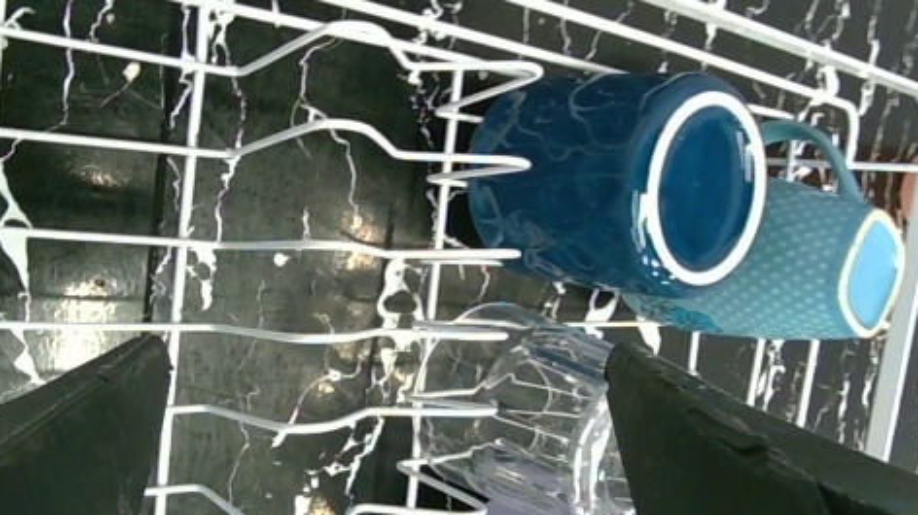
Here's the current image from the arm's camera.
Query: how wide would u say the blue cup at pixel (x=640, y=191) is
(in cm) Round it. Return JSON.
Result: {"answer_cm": 8}
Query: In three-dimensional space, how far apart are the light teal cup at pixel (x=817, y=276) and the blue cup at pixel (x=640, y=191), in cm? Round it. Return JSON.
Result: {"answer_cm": 11}
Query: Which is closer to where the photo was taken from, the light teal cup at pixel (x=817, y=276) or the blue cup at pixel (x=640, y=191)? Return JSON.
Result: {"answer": "blue cup"}
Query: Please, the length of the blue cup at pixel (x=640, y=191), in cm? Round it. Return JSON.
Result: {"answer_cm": 11}
